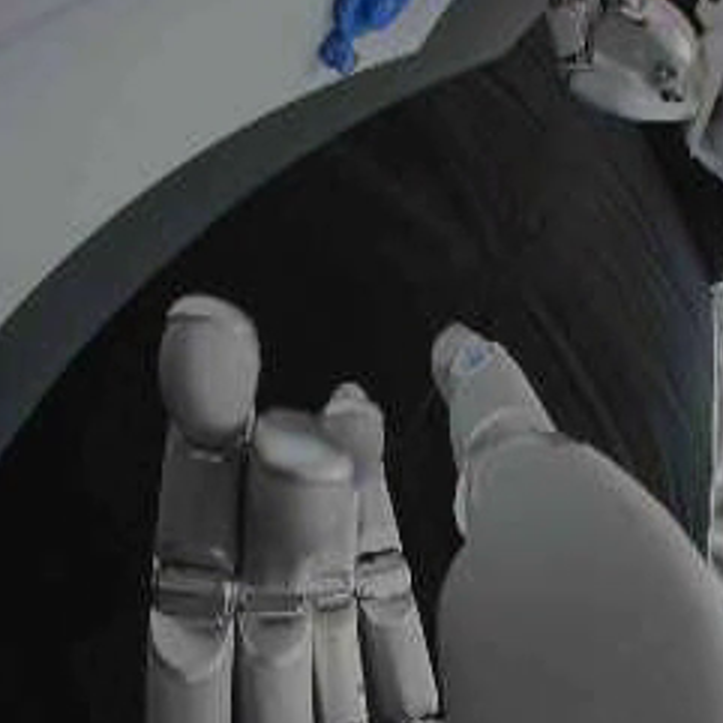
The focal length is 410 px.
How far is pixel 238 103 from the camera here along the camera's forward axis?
8.96 inches

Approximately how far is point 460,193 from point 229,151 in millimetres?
805

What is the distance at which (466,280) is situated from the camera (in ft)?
3.02

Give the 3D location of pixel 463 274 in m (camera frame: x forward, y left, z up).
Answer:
(0.920, -0.231, 0.168)

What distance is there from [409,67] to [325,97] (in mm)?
155

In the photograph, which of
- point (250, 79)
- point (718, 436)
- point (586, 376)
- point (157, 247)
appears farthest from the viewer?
point (718, 436)

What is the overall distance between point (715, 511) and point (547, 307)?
4.444 feet

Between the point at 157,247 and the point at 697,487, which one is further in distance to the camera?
the point at 697,487

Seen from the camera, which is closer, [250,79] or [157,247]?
[250,79]

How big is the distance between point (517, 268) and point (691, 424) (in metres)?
1.28

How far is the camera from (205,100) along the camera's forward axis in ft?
0.66

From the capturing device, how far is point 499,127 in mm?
1199

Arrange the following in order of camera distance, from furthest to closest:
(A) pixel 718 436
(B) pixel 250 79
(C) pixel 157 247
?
(A) pixel 718 436 > (C) pixel 157 247 > (B) pixel 250 79

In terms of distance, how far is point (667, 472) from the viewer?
122.9 centimetres

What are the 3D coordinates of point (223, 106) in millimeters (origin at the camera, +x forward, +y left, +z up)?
(218, 81, 119)

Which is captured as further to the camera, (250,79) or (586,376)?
(586,376)

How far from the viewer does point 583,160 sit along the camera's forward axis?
1.49m

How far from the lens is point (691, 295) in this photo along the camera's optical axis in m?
1.93

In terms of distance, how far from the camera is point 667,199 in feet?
6.92

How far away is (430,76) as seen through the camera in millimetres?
518

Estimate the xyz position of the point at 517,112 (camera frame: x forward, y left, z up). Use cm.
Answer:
(129.7, -51.0, 73.5)

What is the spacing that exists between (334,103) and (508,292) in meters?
0.73

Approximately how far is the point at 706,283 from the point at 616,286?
1.79 m
